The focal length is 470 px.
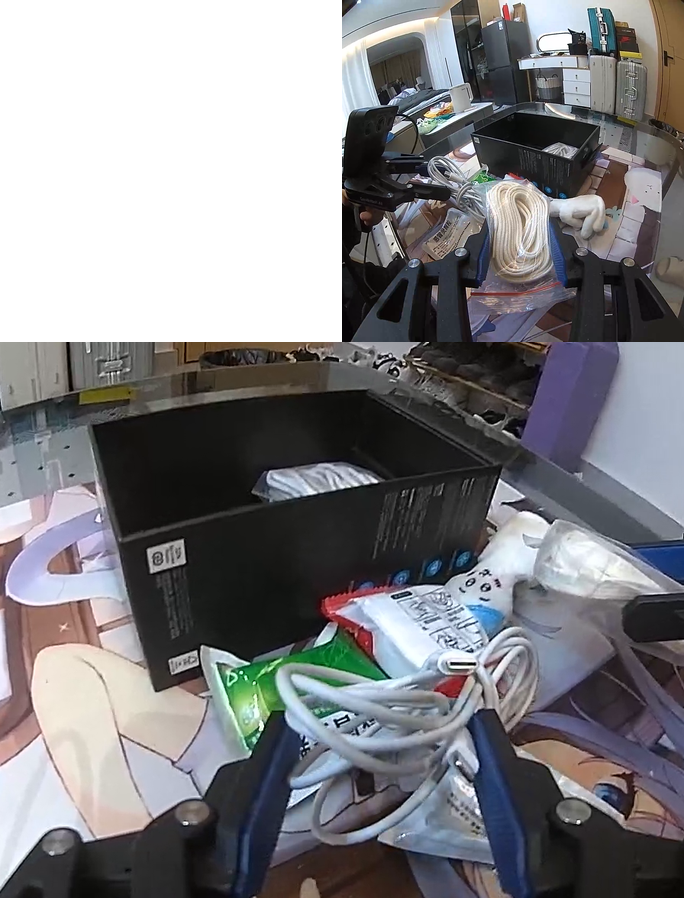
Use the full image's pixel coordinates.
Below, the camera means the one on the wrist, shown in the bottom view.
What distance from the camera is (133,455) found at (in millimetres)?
218

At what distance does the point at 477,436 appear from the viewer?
480 millimetres

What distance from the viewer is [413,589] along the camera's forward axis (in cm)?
20.6

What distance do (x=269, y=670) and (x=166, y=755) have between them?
0.052 metres

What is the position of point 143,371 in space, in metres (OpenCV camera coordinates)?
(-0.800, -0.951, 1.538)

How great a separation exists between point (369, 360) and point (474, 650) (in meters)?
2.079

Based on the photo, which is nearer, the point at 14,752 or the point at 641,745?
the point at 14,752

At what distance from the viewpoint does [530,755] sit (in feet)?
0.584

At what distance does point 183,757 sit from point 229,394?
0.491 metres

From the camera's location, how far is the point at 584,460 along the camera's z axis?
1.473 metres

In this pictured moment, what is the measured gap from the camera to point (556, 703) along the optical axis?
0.201 metres

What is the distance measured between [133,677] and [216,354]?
1297mm

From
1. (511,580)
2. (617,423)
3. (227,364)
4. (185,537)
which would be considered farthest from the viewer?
(617,423)

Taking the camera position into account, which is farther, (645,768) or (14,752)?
(645,768)

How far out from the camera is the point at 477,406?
1.660 m

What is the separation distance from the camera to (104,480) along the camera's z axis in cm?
16.1

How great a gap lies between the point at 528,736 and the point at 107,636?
193 millimetres

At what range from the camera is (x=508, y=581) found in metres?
0.223

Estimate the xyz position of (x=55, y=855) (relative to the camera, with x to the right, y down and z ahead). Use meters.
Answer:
(-0.052, 0.042, 0.065)

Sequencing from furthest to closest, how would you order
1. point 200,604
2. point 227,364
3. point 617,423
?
point 617,423
point 227,364
point 200,604

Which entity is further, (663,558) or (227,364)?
(227,364)

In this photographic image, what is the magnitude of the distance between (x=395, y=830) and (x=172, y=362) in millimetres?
2419

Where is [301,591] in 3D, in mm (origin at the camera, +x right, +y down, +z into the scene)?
(-17, -12, 191)
